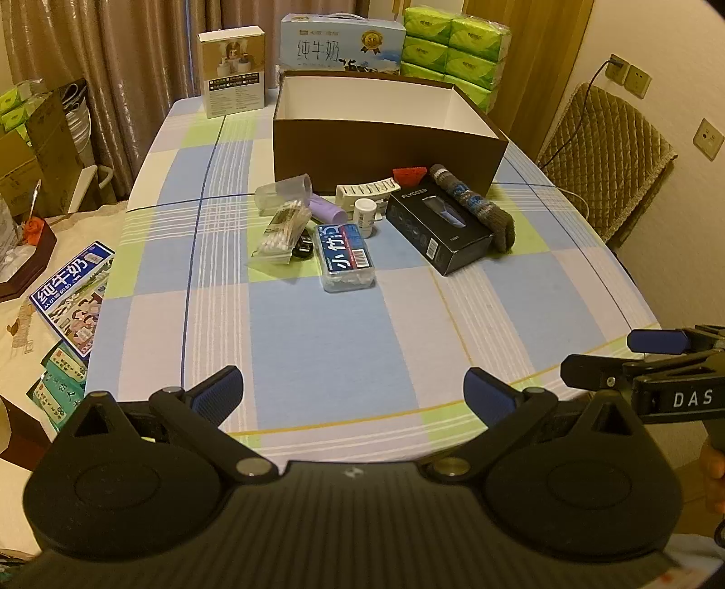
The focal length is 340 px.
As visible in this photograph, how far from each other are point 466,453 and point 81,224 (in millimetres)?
1031

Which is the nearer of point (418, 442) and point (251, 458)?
point (251, 458)

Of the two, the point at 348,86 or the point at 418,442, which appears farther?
the point at 348,86

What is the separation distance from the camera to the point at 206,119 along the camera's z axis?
0.573m

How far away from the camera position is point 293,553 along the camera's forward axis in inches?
1.51

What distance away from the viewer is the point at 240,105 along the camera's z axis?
0.582 metres

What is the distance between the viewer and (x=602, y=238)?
2.503ft

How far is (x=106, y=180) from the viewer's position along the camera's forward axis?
3.806ft

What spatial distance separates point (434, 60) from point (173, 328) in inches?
30.57

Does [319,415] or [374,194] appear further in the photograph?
[374,194]

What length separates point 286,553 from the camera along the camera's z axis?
3.8cm

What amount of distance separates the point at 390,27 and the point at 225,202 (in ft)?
1.582

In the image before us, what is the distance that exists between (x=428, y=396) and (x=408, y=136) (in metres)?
0.304

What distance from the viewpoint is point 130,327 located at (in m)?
0.291

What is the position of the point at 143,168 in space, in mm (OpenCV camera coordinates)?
(-351, -202, 460)

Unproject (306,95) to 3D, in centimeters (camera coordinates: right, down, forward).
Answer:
(-8.4, -34.2, 52.5)

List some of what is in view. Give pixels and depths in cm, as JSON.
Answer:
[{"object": "open brown box", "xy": [384, 154], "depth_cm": 40.7}, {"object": "black shaver box", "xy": [438, 231], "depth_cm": 36.8}, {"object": "checked counter", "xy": [316, 345], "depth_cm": 30.7}]

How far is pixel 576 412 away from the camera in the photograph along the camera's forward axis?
7.5 cm
